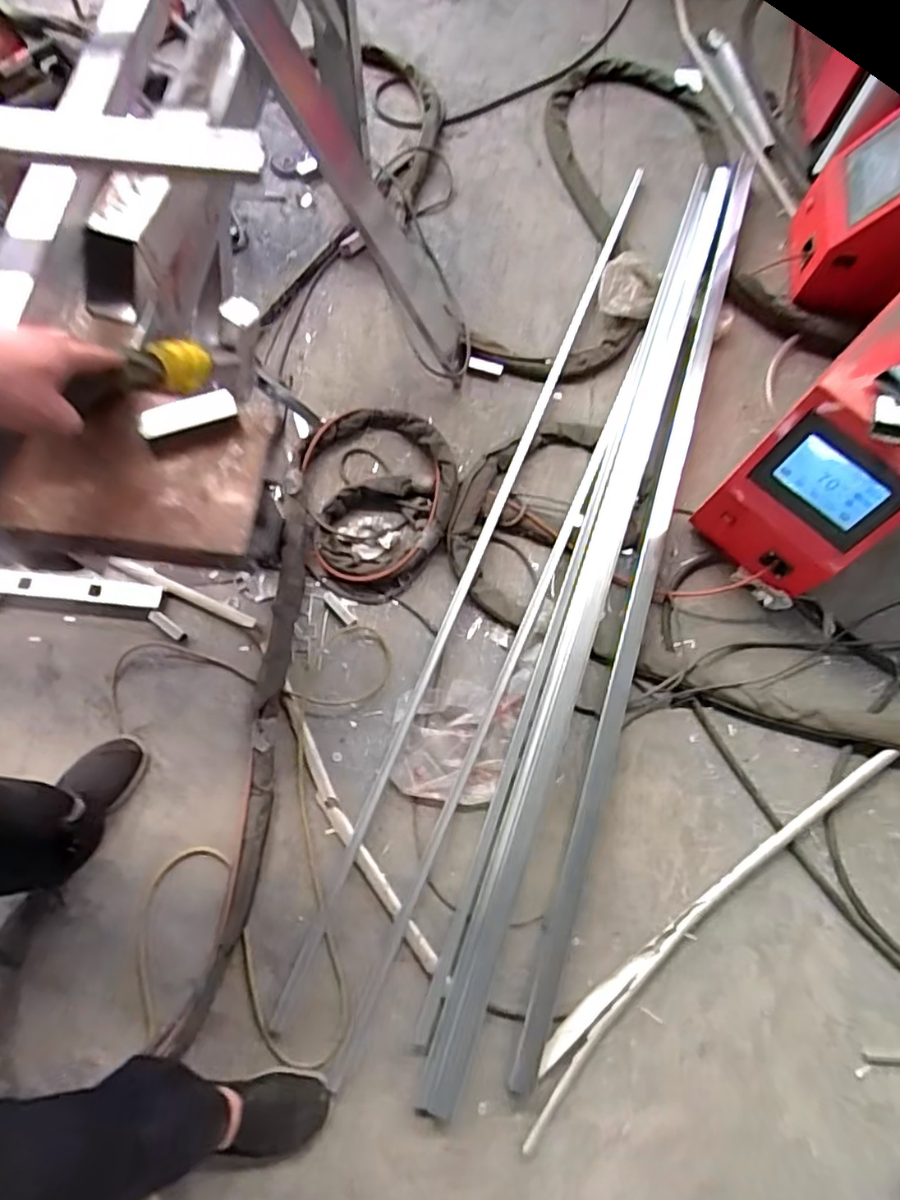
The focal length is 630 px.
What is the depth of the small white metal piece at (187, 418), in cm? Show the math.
Edges: (137, 428), (236, 401)
True size ≈ 9.1 cm
Apparent size = √((236 − 137)² + (428 − 401)²) = 103 px
Distance = focal length × true size / apparent size = 630 × 9.1 / 103 = 55.7 cm
